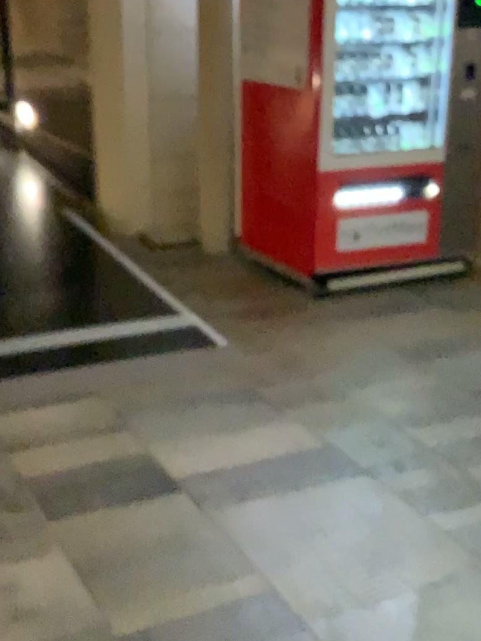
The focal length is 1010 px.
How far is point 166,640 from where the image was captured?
251 cm

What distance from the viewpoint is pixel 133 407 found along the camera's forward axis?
389cm

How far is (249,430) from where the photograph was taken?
3.70m

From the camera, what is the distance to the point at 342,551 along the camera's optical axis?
290 cm

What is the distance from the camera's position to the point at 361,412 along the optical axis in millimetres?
3864

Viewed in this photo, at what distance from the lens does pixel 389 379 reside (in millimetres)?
4189

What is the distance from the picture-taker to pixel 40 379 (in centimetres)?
415

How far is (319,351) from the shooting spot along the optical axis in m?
4.49

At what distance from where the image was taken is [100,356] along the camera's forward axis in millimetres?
4371

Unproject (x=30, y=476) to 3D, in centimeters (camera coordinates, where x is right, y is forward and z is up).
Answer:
(-70, 335, -52)
